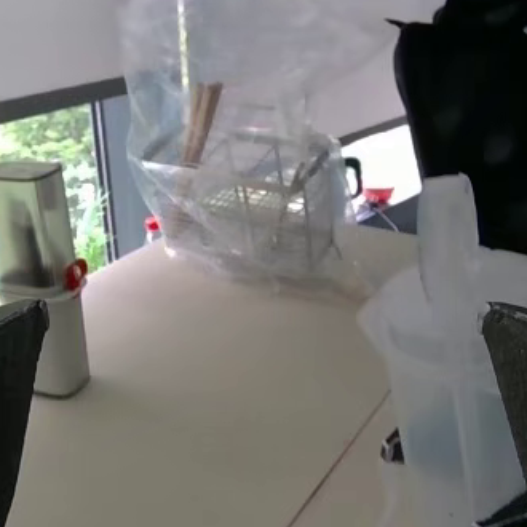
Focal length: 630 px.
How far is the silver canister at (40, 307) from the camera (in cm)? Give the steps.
Physical span ≈ 19.7 cm
Edge pixels: (17, 162), (55, 397)
Apparent span = √((55 − 17)² + (397 − 162)²) = 238 px
Depth = focal length × physical span ÷ apparent span = 630 × 19.7 ÷ 238 = 52.1 cm
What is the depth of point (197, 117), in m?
0.65
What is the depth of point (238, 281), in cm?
71.7
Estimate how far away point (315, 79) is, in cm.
61.4
